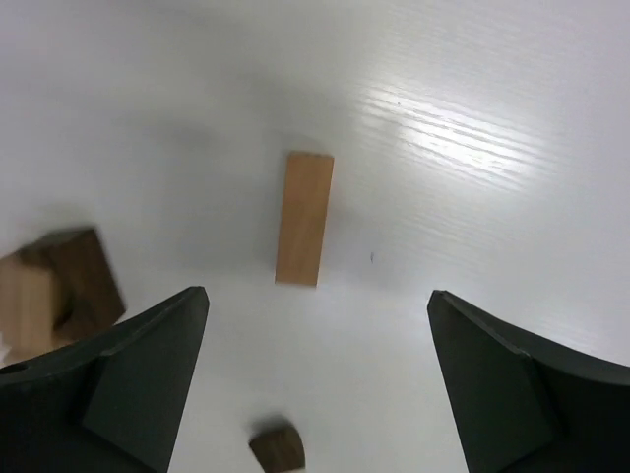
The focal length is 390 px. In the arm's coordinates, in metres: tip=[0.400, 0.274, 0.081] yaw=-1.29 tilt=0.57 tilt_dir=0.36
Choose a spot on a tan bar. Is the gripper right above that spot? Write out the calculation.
Tan bar: at (306, 218)
Where the gripper would land: (322, 242)
Offset right in the image ≈ -0.008 m
Offset up in the image ≈ 0.014 m
Image right, in the arm's axes = (cos(yaw), sin(yaw)) = (cos(-1.29), sin(-1.29)) = (0.277, -0.961)
Image up, in the arm's axes = (-sin(yaw), cos(yaw)) = (0.961, 0.277)
Move = offset right * image right + offset up * image up = -0.008 * (0.277, -0.961) + 0.014 * (0.961, 0.277) = (0.011, 0.012) m
New position = tip + move = (0.400, 0.274) + (0.011, 0.012) = (0.411, 0.286) m
Length of the move = sqrt(0.011^2 + 0.012^2) = 0.016 m
Lined up (within 0.02 m)? 0.016 < 0.02, so yes
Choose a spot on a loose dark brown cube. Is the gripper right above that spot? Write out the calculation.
Loose dark brown cube: at (277, 448)
Where the gripper would land: (322, 242)
Offset right in the image ≈ -0.032 m
Offset up in the image ≈ -0.153 m
Image right, in the arm's axes = (cos(yaw), sin(yaw)) = (cos(-1.29), sin(-1.29)) = (0.277, -0.961)
Image up, in the arm's axes = (-sin(yaw), cos(yaw)) = (0.961, 0.277)
Move = offset right * image right + offset up * image up = -0.032 * (0.277, -0.961) + (-0.153) * (0.961, 0.277) = (-0.156, -0.012) m
New position = tip + move = (0.400, 0.274) + (-0.156, -0.012) = (0.244, 0.262) m
Length of the move = sqrt((-0.156)^2 + (-0.012)^2) = 0.156 m
Lined up (within 0.02 m)? 0.156 >= 0.02, so no
